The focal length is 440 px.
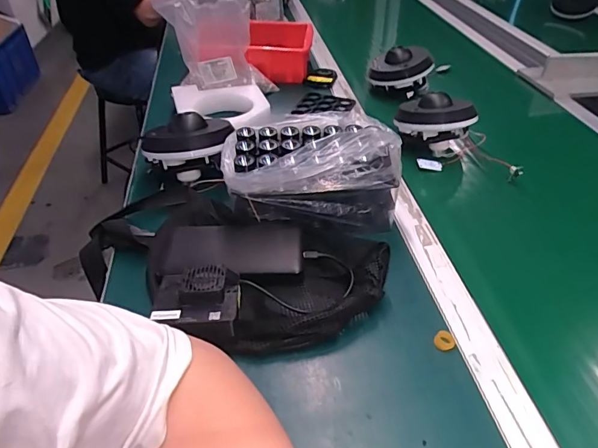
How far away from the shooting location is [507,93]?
96.5cm

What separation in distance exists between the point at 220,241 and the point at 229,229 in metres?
0.018

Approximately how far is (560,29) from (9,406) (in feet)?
5.463

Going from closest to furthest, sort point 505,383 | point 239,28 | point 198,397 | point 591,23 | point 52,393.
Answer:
point 52,393 < point 198,397 < point 505,383 < point 239,28 < point 591,23

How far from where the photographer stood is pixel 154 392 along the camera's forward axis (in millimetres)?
300

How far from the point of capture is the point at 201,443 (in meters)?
0.286

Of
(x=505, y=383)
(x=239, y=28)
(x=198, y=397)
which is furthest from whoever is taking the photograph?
(x=239, y=28)

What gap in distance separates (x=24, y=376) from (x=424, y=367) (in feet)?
1.043

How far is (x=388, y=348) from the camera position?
42.9 cm

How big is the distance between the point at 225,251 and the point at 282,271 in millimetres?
77

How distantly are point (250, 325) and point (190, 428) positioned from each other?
0.136 m

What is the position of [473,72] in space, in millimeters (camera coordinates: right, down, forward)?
(414, -360, 1014)

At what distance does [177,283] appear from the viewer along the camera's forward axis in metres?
0.437

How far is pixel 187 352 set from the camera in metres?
0.338

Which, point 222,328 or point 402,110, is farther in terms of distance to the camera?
point 402,110

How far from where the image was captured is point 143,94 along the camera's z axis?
1.375 metres

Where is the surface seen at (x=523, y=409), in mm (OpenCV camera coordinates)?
(200, 165, 377)

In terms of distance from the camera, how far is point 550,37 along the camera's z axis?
1.373 m

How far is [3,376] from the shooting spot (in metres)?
0.228

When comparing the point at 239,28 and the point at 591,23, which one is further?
the point at 591,23

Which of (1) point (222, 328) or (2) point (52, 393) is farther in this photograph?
(1) point (222, 328)

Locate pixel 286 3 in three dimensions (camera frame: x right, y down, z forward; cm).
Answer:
(-3.5, -65.6, 131.2)

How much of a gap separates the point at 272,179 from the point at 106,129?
4.486ft
